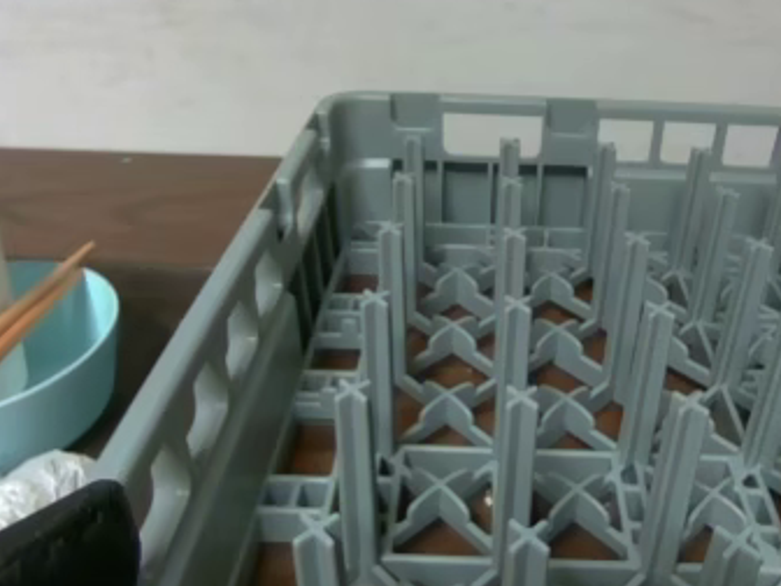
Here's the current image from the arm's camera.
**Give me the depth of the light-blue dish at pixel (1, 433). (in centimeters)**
28.2cm.

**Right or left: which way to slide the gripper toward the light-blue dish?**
Left.

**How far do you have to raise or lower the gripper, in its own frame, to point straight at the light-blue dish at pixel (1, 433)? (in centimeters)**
10.2cm down.

